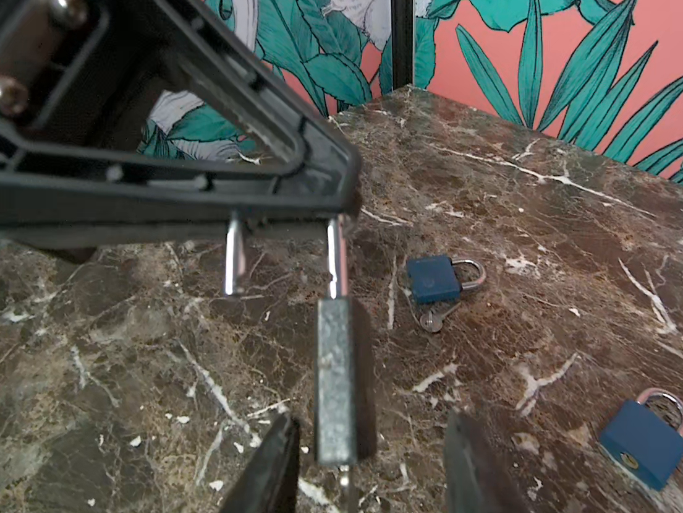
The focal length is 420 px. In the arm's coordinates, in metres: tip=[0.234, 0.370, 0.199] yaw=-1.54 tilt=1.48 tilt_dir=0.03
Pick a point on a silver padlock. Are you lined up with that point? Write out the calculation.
Silver padlock: pixel (337, 378)
Where the gripper would land if it went straight down: (364, 436)
Offset right in the picture ~ -0.004 m
Offset up in the picture ~ -0.004 m
Picture right, in the arm's axes = (cos(yaw), sin(yaw)) = (cos(-1.54), sin(-1.54)) = (0.031, -1.000)
Picture up, in the arm's axes = (-sin(yaw), cos(yaw)) = (1.000, 0.031)
Move = offset right * picture right + offset up * picture up = -0.004 * (0.031, -1.000) + (-0.004) * (1.000, 0.031) = (-0.004, 0.004) m
Goal = tip + move = (0.234, 0.370) + (-0.004, 0.004) = (0.230, 0.374) m
Distance to move = sqrt((-0.004)**2 + 0.004**2) = 0.006 m
Lined up (within 0.02 m)? 0.006 < 0.02, so yes
